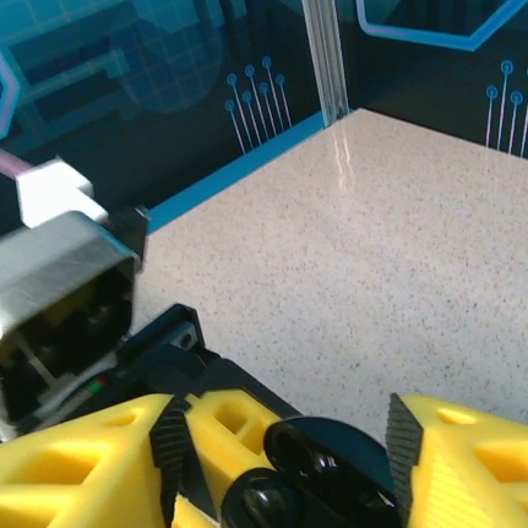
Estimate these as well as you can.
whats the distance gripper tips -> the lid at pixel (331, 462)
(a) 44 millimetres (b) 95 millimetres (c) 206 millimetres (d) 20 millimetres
a
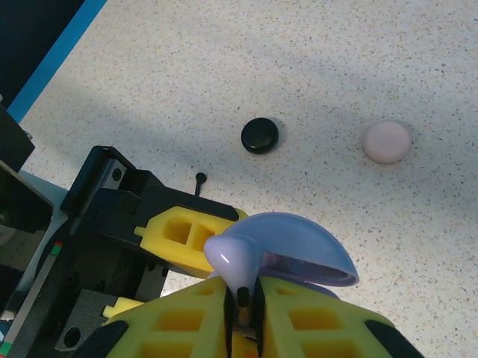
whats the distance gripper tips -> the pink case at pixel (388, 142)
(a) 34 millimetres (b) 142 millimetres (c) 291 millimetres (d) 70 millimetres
c
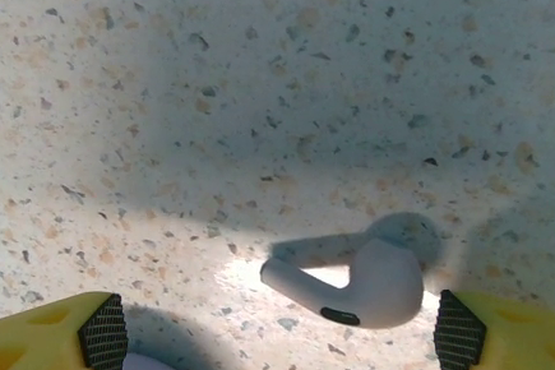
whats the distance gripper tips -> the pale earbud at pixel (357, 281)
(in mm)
18 millimetres
